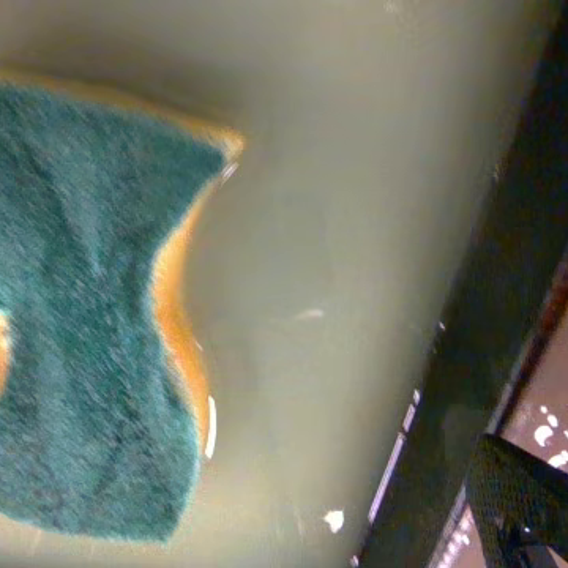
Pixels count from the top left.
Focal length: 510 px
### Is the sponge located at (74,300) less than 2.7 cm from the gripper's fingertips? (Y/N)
N.

